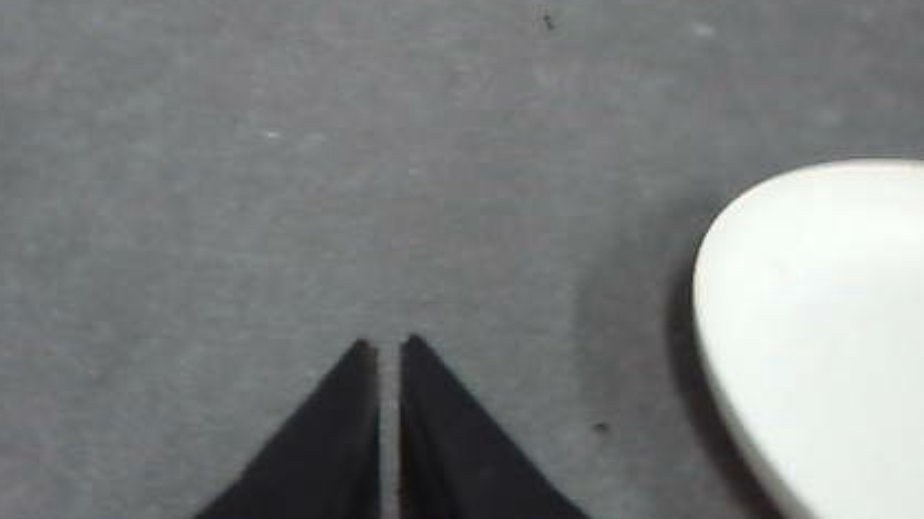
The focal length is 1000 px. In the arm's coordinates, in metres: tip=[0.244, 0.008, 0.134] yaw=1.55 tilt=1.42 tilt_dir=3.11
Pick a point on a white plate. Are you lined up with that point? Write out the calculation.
White plate: pixel (914, 370)
Spot straight below the gripper: below the image
Error right in the image: about 0.168 m
Error up in the image: about 0.136 m
Image right, in the arm's axes = (cos(yaw), sin(yaw)) = (cos(1.55), sin(1.55)) = (0.021, 1.000)
Image up, in the arm's axes = (-sin(yaw), cos(yaw)) = (-1.000, 0.021)
Move = error right * image right + error up * image up = 0.168 * (0.021, 1.000) + 0.136 * (-1.000, 0.021) = (-0.132, 0.171) m
New position = tip + move = (0.244, 0.008) + (-0.132, 0.171) = (0.112, 0.179) m
Distance to move = sqrt((-0.132)^2 + 0.171^2) = 0.216 m
Lined up (within 0.02 m)? 0.216 >= 0.02, so no
